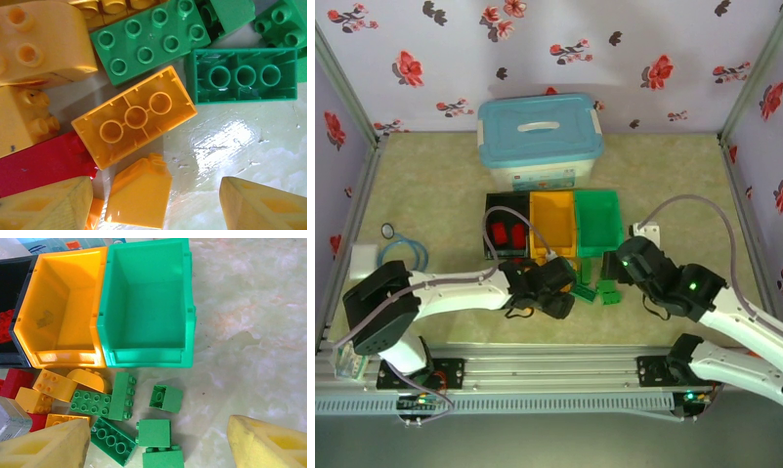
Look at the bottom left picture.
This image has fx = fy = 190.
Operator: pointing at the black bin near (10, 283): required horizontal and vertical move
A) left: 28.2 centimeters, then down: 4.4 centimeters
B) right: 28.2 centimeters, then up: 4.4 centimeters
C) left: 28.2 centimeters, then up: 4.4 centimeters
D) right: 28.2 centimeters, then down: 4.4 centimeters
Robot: C
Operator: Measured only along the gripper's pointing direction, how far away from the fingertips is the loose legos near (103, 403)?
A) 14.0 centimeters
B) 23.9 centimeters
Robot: A
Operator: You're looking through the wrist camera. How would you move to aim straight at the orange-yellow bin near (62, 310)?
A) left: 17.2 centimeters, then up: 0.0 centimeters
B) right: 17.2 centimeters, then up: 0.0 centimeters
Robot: A
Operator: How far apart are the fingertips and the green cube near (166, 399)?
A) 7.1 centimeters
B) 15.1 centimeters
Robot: B
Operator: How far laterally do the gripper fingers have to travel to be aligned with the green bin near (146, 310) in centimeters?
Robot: left: 1.6 centimeters
